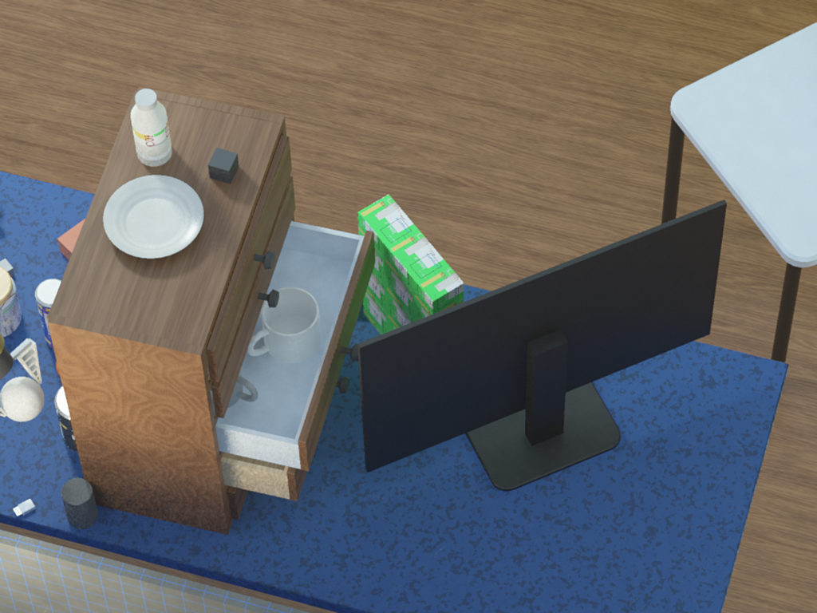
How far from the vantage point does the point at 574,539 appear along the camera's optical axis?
442.1cm

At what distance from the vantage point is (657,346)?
447.3 centimetres

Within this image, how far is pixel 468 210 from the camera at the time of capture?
5.762 meters

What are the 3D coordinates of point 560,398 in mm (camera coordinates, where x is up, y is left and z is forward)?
(-141, -232, 4414)

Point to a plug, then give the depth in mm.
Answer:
[24, 508], 4459 mm

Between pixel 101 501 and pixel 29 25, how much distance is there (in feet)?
6.034

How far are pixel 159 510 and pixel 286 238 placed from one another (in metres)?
0.460

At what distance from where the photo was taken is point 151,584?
4.088 meters

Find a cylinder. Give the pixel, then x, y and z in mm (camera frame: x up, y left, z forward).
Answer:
[79,504], at (-300, 499, 4380)

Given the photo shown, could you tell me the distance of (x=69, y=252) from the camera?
15.380ft

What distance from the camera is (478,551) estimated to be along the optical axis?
14.480ft

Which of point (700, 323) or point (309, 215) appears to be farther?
point (309, 215)

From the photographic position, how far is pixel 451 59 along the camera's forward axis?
5965 millimetres

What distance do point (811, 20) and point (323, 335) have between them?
2.004 m

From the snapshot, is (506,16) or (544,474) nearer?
(544,474)

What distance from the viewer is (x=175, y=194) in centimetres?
412.5

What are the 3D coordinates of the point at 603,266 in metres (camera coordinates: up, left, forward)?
(0.058, -0.284, 4.205)

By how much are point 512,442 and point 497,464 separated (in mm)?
45

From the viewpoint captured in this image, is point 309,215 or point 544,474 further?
point 309,215
